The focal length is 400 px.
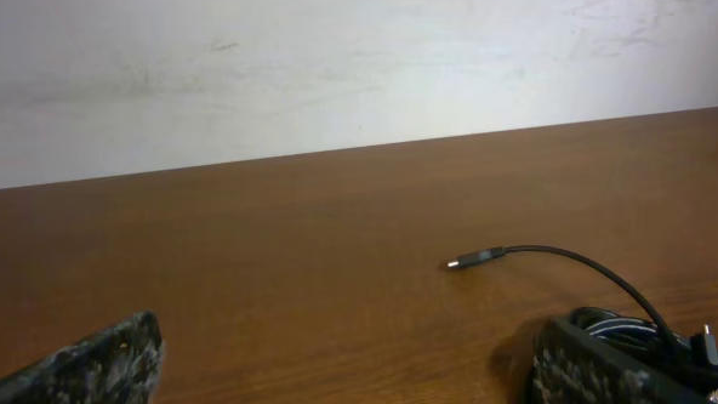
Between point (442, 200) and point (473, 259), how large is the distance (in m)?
0.12

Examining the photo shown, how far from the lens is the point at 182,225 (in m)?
0.46

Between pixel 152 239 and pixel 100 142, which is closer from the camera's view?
pixel 152 239

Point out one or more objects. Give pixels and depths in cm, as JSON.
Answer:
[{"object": "coil", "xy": [630, 326], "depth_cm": 27.4}]

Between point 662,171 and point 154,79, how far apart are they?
70.0 cm

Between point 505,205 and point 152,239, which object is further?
point 505,205

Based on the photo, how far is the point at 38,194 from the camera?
0.54 metres

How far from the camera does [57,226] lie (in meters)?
0.47

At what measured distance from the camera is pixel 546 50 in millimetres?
620

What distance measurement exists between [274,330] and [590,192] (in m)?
0.41

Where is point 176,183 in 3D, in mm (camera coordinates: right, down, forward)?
(-258, -26, 554)

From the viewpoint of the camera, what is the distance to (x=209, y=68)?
540 millimetres

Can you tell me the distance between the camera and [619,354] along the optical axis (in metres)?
0.08

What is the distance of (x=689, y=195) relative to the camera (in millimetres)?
471

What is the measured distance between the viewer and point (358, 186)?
526 millimetres

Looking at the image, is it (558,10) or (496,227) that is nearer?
(496,227)

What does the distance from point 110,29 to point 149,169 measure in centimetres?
19.7

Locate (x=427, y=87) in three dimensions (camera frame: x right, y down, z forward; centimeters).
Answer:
(10.7, -17.8, 61.3)
